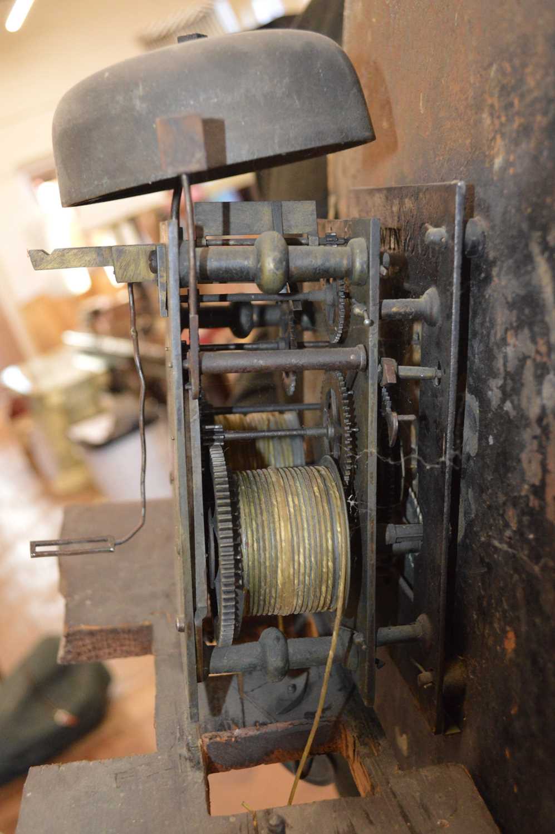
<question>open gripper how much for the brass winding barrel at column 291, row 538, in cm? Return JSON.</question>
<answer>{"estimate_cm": 4.4}</answer>
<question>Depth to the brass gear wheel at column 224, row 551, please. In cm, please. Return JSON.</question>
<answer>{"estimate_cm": 24.0}</answer>
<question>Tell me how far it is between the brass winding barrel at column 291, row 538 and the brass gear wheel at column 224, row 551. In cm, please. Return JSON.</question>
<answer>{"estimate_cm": 2.3}</answer>
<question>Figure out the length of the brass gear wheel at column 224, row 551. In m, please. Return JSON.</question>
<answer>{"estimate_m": 0.057}</answer>
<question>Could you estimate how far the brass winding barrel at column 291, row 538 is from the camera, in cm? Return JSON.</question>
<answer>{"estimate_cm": 25.2}</answer>
